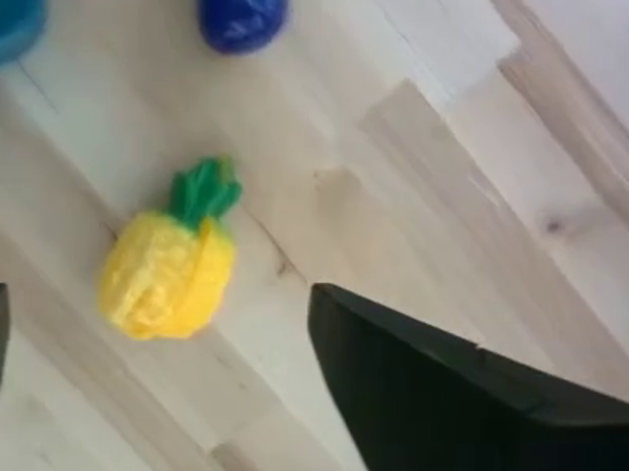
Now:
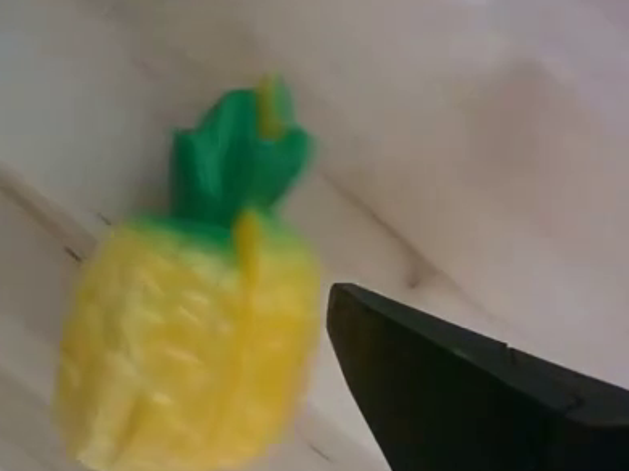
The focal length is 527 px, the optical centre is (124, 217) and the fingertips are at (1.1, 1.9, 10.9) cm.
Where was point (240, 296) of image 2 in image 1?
[198, 252]
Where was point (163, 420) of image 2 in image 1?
[156, 300]
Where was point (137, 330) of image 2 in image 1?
[152, 257]
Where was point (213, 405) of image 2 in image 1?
[178, 298]
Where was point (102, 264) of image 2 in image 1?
[137, 227]
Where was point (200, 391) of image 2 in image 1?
[175, 289]
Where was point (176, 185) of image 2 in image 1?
[173, 198]
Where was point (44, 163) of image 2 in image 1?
[102, 175]
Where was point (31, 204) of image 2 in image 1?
[90, 196]
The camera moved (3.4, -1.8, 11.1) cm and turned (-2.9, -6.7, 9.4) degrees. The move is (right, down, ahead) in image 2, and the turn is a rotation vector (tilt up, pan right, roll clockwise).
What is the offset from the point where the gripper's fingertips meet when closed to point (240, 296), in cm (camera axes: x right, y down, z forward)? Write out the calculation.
Match in image 1: (198, 252)
Lens distortion: small
With the camera's turn undone = (198, 252) rotated by (2.9, 6.7, -9.4) degrees = (264, 208)
Shift in y = 208 - 296 = -88 px
Pixels from centre = 208 - 217 = -9 px
Depth = (focal length · move down - pixels from centre · move ahead) / shift = (527 · (-1.8) - (-9) · 11.1) / (-88) = (-948.6 - (-99.9)) / (-88) = -848.7 / (-88) = 9.6 cm
Right of the camera = (x - centre x) · depth / focal length = (240 - 124) · 9.6 / 527 = 2.1 cm
Down from the camera = (y - centre y) · depth / focal length = (296 - 217) · 9.6 / 527 = 1.4 cm
From the fingertips = (right, down, depth) - fingertips = (2.1, 1.4, 9.6) - (1.1, 1.9, 10.9) = (1.0, -0.5, -1.3) cm
Between the fingers? yes
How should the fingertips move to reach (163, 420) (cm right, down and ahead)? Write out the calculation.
Match in image 1: (156, 300)
Lens distortion: small
With the camera's turn undone = (156, 300) rotated by (2.9, 6.7, -9.4) degrees = (229, 263)
Shift in y = 263 - 420 = -157 px
Pixels from centre = 263 - 217 = 46 px
Depth = (focal length · move down - pixels from centre · move ahead) / shift = (527 · (-1.8) - 46 · 11.1) / (-157) = (-948.6 - 510.6) / (-157) = -1459.2 / (-157) = 9.3 cm
Right of the camera = (x - centre x) · depth / focal length = (163 - 124) · 9.3 / 527 = 0.7 cm
Down from the camera = (y - centre y) · depth / focal length = (420 - 217) · 9.3 / 527 = 3.6 cm
From the fingertips = (right, down, depth) - fingertips = (0.7, 3.6, 9.3) - (1.1, 1.9, 10.9) = (-0.4, 1.7, -1.6) cm
Between the fingers? maybe
